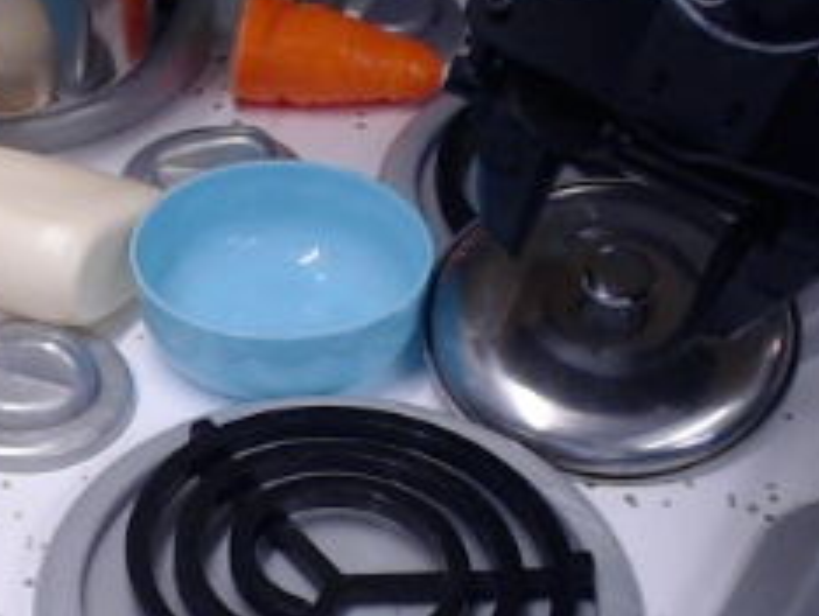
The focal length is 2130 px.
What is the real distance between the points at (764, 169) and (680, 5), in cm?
5.3
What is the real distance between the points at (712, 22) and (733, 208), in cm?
7.3
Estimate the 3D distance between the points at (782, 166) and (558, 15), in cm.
5.5
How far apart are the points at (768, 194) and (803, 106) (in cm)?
2.1
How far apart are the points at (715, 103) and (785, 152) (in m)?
0.024
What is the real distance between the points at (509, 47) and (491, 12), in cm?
0.8
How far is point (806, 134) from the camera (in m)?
0.432
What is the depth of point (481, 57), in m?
0.451
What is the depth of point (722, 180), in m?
0.448
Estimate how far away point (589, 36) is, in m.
0.437
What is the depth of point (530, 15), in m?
0.437
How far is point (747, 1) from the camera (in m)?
0.383
